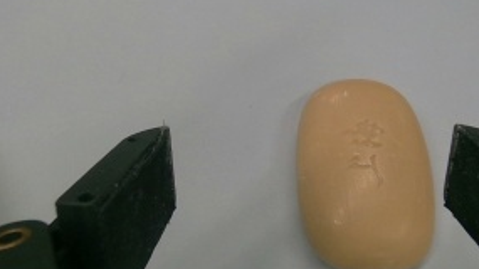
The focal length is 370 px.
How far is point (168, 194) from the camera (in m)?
0.094
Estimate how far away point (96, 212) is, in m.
0.064
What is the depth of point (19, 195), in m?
0.180
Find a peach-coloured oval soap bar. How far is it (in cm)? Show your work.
Location: (365, 182)
Edges: (298, 177), (431, 177)
Span in pixels = 431 − 298 = 133 px
Physical span ≈ 5.5 cm
Distance = focal length × physical span ÷ span in pixels = 370 × 5.5 ÷ 133 = 15.3 cm
